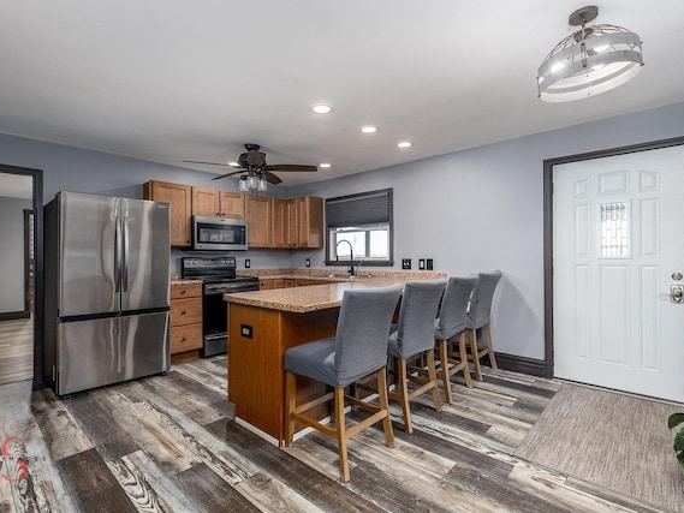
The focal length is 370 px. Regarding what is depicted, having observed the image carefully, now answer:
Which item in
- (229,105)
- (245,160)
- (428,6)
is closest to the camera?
(428,6)

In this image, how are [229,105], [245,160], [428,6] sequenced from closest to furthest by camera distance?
[428,6] → [229,105] → [245,160]

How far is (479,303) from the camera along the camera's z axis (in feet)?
11.0

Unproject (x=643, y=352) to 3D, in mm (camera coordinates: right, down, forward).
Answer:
(2494, 798, 3140)

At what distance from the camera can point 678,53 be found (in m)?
2.20

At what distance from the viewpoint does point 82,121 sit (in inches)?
118

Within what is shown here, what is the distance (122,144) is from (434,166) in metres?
3.40

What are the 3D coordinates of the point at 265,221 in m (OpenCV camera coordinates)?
(-1.14, -0.51, 5.31)

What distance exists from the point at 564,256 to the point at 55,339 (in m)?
4.61

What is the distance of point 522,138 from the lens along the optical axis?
12.1 feet

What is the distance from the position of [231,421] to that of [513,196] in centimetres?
329

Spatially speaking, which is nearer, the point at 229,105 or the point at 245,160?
the point at 229,105

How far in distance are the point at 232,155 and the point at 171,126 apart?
3.12ft

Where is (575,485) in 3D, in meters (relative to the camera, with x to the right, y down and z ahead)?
(1.18, 1.17, 1.91)

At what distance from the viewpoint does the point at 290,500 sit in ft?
5.71

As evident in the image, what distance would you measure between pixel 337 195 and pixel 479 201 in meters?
2.11

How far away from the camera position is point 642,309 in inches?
124

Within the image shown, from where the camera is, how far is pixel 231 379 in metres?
2.53

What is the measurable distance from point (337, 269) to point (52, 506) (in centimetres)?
405

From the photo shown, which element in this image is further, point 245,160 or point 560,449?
point 245,160

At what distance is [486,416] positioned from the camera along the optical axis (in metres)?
2.70

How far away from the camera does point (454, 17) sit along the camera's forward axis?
5.91 feet

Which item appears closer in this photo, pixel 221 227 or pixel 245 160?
pixel 245 160
